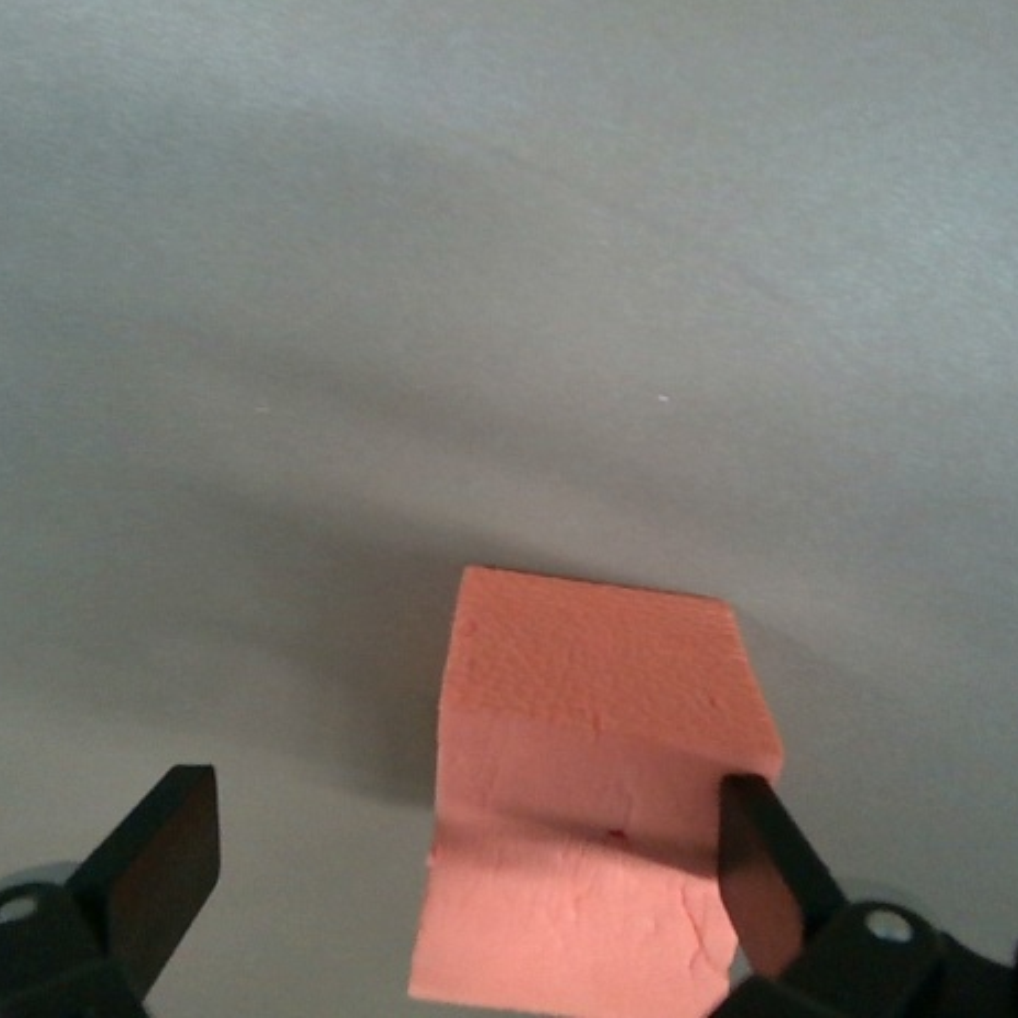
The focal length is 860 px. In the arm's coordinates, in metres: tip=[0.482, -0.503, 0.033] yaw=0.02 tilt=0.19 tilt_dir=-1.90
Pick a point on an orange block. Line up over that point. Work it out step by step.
Orange block: pixel (585, 807)
Spot straight below the gripper: (471, 821)
Error right in the image ≈ 0.022 m
Error up in the image ≈ 0.016 m
Image right, in the arm's axes = (cos(yaw), sin(yaw)) = (cos(0.02), sin(0.02)) = (1.000, 0.020)
Image up, in the arm's axes = (-sin(yaw), cos(yaw)) = (-0.020, 1.000)
Move = error right × image right + error up × image up = 0.022 × (1.000, 0.020) + 0.016 × (-0.020, 1.000) = (0.022, 0.016) m
Target = tip + move = (0.482, -0.503) + (0.022, 0.016) = (0.504, -0.487) m
Length of the move = √(0.022² + 0.016²) = 0.027 m
Lined up already (within 0.02 m)? 0.027 ≥ 0.02, so no
